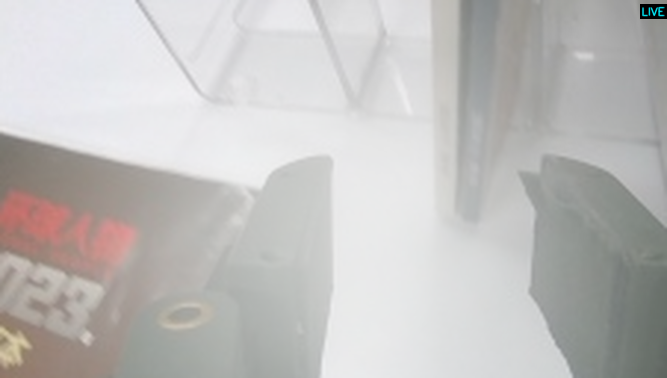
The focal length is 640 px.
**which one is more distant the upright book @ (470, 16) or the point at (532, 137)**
The point at (532, 137).

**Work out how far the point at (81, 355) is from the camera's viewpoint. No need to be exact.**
0.25 m.

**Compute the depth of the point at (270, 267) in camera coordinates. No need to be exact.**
0.07 m.

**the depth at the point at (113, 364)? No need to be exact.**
0.25 m.

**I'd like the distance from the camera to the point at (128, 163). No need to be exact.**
0.30 m.

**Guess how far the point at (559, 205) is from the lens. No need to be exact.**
0.09 m.

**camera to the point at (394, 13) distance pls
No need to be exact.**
0.30 m.

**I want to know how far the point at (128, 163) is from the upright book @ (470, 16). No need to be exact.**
0.20 m.

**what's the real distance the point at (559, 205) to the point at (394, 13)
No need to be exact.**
0.23 m.

